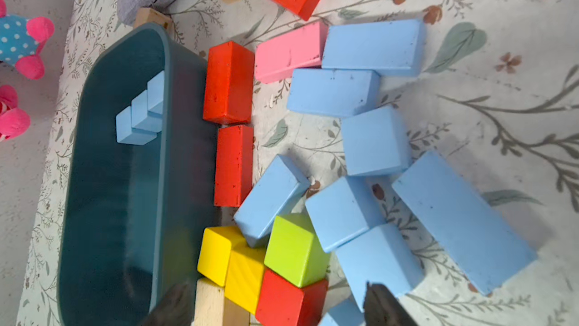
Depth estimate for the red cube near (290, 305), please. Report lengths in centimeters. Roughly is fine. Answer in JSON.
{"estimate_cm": 18}
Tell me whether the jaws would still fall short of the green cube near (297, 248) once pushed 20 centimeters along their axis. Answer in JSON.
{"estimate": false}
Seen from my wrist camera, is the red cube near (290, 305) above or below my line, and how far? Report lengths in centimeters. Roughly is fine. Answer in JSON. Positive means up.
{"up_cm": -8}
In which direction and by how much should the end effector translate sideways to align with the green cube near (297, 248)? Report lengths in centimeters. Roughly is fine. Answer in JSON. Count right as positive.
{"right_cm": 1}
